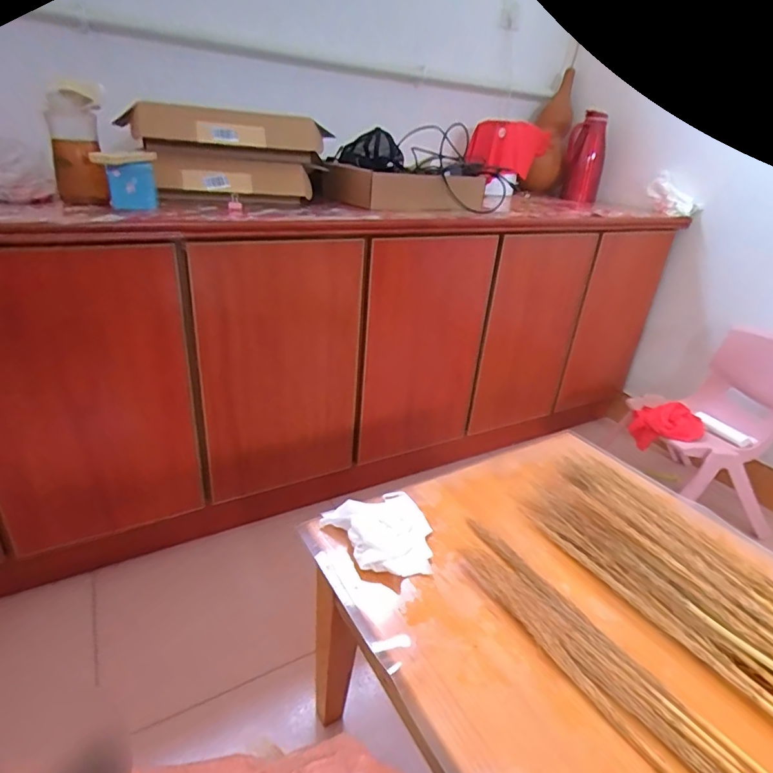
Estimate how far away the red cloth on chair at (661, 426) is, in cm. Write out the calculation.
Opposite edges: (628, 430), (700, 419)
Actual size ≈ 19.6 cm
Apparent size = √((700 − 628)² + (430 − 419)²) = 73 px
Focal length ≈ 490 px
Depth = focal length × actual size ÷ apparent size = 490 × 19.6 ÷ 73 = 131.6 cm
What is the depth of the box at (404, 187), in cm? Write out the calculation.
Opposite edges: (321, 184), (483, 198)
Actual size ≈ 37.8 cm
Apparent size = √((483 − 321)² + (198 − 184)²) = 163 px
Depth = focal length × actual size ÷ apparent size = 490 × 37.8 ÷ 163 = 113.6 cm
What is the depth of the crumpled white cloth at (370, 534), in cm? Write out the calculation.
Opposite edges: (320, 526), (430, 526)
Actual size ≈ 15.7 cm
Apparent size = 430 − 320 = 110 px
Depth = focal length × actual size ÷ apparent size = 490 × 15.7 ÷ 110 = 69.9 cm
